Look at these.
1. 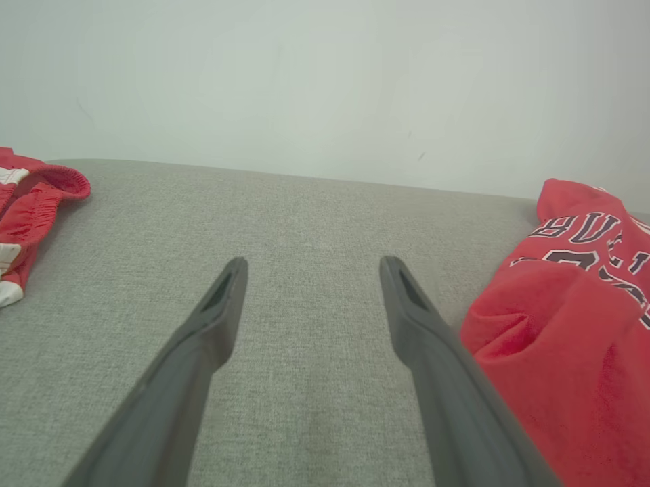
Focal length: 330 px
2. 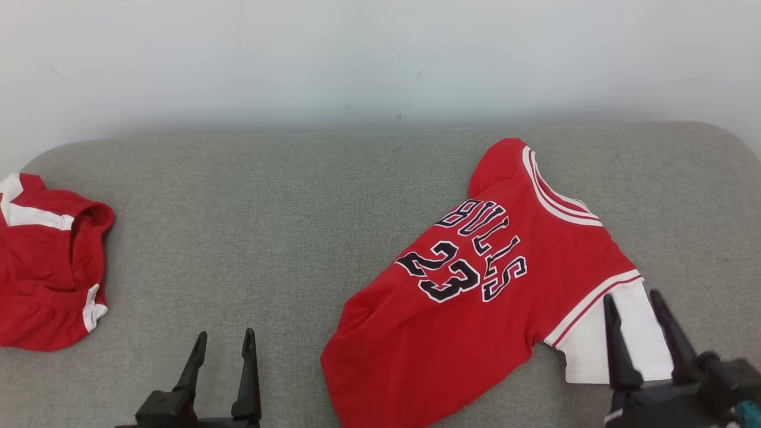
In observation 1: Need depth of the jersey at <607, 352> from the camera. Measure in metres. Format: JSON {"result_m": 0.172}
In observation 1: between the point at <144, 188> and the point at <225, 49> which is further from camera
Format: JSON {"result": "point at <225, 49>"}
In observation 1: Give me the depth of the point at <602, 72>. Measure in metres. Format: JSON {"result_m": 0.562}
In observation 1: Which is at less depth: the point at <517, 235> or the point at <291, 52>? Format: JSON {"result": "point at <517, 235>"}
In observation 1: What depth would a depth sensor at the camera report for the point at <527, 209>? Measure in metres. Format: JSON {"result_m": 0.423}
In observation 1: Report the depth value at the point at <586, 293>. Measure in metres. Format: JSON {"result_m": 0.191}
